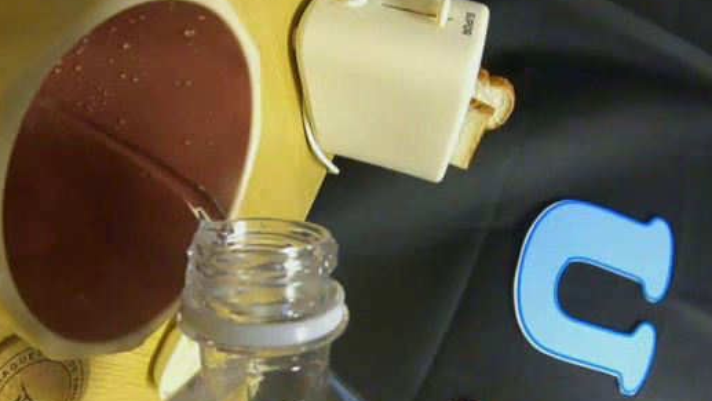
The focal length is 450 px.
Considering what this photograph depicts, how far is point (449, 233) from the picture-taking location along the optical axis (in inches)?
26.60

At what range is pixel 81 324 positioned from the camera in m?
0.072

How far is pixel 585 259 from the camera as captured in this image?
0.660m

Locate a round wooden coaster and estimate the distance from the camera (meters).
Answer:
(21, 400), 0.152 meters

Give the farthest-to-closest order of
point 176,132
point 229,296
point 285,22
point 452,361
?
1. point 452,361
2. point 285,22
3. point 176,132
4. point 229,296

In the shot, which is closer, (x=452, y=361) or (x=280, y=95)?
(x=280, y=95)

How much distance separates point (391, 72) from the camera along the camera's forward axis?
0.362 meters

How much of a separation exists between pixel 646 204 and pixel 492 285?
1.198 ft

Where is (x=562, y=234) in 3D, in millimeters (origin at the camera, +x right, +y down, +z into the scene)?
(337, 53, 676)

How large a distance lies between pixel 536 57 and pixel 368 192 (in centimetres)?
48.9

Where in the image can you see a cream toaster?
[393, 75]

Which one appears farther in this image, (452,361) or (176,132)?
(452,361)

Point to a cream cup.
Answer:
(53, 152)

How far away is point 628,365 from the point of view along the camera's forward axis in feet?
1.937

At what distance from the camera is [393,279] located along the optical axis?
0.647 meters

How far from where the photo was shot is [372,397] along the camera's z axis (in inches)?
22.71

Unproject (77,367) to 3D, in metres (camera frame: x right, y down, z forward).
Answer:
(-0.150, 0.103, 0.197)

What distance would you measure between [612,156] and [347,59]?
60.6 centimetres

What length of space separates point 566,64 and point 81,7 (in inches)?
37.37

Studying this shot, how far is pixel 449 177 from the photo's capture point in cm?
71.3
